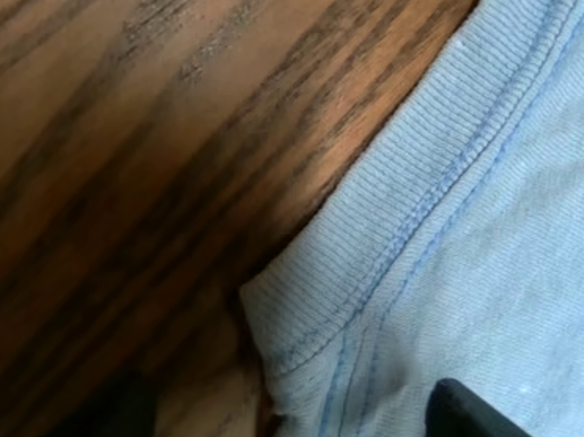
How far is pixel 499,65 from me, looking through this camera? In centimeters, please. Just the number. 10
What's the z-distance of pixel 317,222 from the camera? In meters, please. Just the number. 0.10
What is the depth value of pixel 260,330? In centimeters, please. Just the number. 10
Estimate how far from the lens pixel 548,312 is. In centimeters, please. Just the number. 12
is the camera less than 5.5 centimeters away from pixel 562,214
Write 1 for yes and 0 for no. 0
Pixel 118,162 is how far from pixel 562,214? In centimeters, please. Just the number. 9
